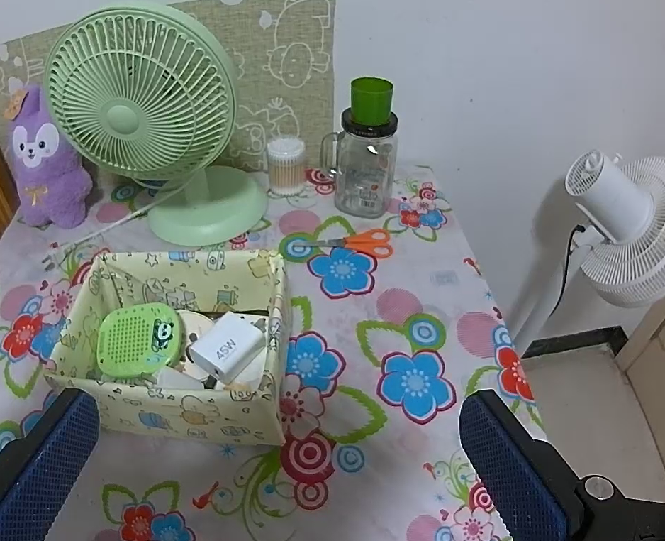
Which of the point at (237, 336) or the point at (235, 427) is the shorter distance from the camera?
point at (235, 427)
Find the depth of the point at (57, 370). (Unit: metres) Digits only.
0.318
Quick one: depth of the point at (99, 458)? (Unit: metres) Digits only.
0.352
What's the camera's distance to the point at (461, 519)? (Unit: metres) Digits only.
0.333
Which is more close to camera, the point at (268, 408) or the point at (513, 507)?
point at (513, 507)
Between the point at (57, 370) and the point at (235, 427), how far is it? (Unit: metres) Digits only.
0.165
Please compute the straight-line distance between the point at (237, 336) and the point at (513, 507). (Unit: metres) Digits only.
0.342
